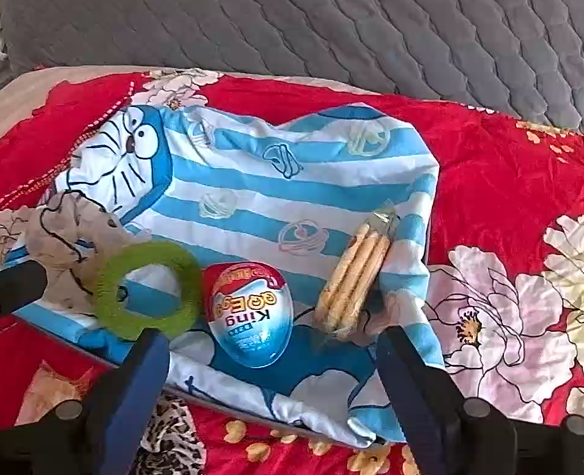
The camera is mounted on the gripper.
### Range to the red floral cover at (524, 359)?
21.4 cm

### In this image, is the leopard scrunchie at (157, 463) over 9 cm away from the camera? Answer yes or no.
yes

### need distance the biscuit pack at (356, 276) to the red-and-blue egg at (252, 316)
6.5 cm

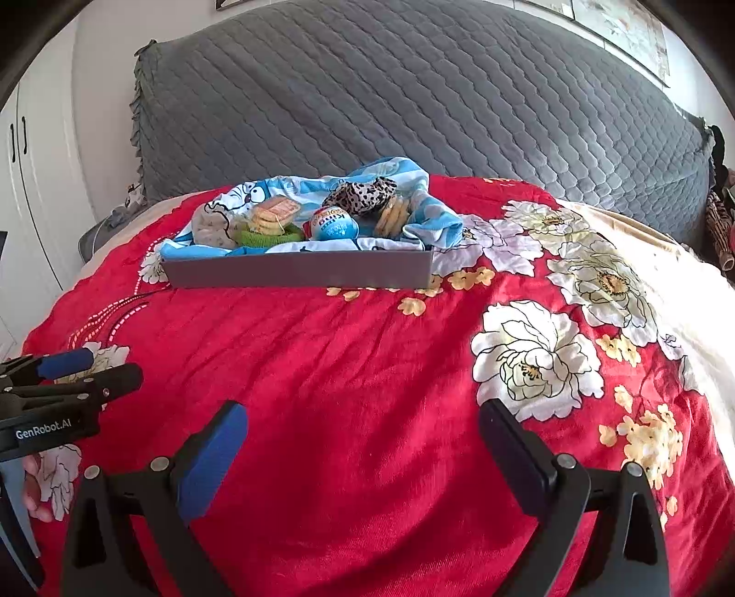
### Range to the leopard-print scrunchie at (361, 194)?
27.3 cm

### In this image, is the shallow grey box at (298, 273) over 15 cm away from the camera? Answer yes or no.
yes

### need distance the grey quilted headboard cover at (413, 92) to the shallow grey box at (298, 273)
54.2 cm

